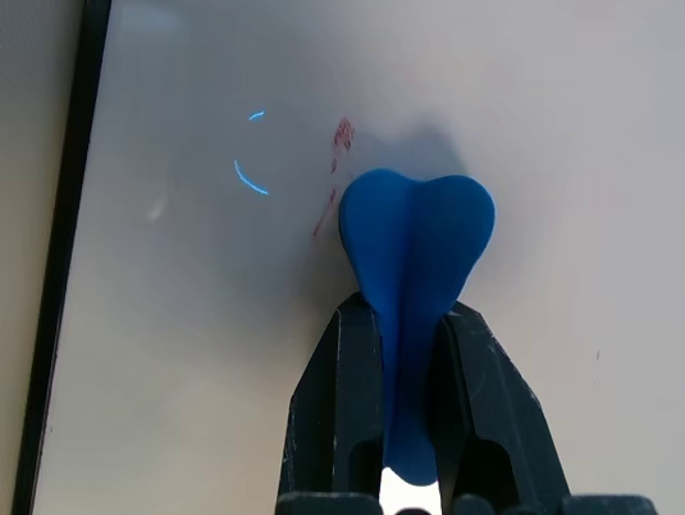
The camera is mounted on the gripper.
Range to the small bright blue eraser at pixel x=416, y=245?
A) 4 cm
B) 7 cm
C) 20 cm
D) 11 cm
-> D
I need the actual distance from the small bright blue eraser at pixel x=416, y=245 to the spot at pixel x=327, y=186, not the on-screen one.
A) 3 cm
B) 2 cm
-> A
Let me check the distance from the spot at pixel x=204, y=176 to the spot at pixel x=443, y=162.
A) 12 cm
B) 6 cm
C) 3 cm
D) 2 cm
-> B
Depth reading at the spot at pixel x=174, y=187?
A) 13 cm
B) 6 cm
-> A
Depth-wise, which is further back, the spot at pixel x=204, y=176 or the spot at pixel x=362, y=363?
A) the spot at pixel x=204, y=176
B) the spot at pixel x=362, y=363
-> A
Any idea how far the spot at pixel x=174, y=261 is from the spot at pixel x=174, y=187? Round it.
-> 2 cm
